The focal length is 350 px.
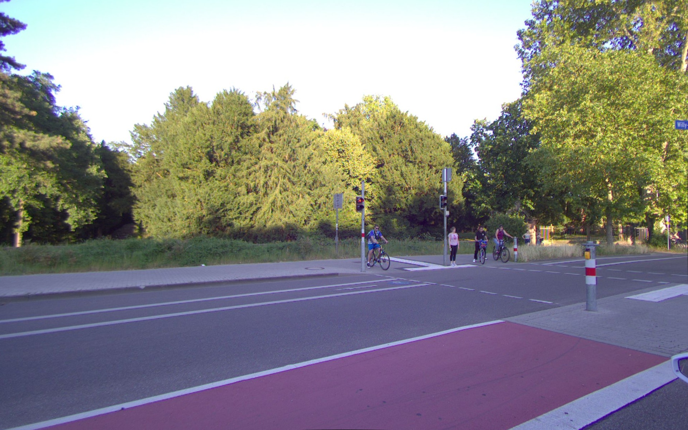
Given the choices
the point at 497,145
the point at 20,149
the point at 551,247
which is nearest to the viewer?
the point at 551,247

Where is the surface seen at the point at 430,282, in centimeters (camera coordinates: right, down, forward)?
(238, 177, 1006)

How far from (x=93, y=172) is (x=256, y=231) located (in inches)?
696

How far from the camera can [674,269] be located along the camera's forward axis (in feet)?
42.9

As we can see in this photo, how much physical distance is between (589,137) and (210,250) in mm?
25015

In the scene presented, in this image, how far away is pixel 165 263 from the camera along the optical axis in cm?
1431

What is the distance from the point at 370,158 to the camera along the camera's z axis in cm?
4031

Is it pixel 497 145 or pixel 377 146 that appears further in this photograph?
pixel 497 145

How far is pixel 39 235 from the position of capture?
4921cm

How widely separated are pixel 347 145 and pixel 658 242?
29664 millimetres

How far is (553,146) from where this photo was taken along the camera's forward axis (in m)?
27.0

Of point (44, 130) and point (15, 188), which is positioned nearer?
point (15, 188)

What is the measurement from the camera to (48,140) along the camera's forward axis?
87.0 ft

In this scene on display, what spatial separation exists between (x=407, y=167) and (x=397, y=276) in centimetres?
2788

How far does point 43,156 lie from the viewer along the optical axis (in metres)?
29.2

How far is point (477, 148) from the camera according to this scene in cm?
4837

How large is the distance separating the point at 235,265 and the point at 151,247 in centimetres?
381

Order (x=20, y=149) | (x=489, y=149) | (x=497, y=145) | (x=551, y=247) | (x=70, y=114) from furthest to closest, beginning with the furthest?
(x=489, y=149)
(x=497, y=145)
(x=70, y=114)
(x=20, y=149)
(x=551, y=247)

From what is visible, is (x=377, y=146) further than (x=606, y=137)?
Yes

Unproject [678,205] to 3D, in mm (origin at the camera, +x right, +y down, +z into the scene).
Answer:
(28768, -994, 30564)

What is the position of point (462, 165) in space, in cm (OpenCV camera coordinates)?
(1882, -820, 5752)

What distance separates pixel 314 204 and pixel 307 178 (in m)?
2.42

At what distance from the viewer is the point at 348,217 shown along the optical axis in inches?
1347
